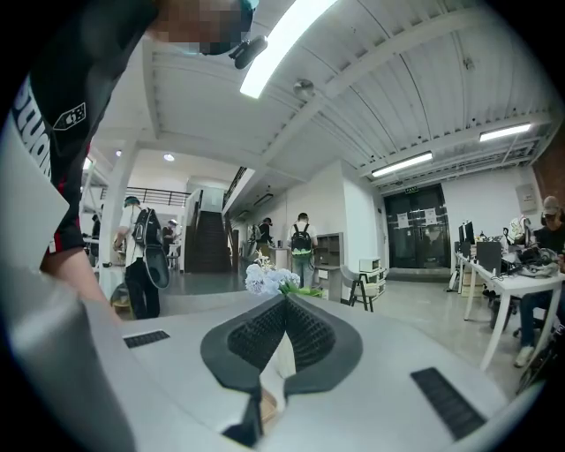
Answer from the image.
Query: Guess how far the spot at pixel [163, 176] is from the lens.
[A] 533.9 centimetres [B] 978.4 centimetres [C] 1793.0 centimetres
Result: [A] 533.9 centimetres
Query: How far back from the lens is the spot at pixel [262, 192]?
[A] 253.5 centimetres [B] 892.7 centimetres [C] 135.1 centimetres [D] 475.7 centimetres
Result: [D] 475.7 centimetres
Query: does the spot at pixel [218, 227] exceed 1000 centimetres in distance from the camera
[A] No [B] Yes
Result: [A] No
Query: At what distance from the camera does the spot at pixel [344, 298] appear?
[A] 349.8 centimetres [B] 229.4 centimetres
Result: [B] 229.4 centimetres
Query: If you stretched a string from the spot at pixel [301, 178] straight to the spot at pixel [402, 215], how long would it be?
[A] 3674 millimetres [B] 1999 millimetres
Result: [A] 3674 millimetres
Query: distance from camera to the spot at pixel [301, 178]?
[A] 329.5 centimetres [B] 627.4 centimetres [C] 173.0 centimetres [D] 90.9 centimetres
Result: [A] 329.5 centimetres
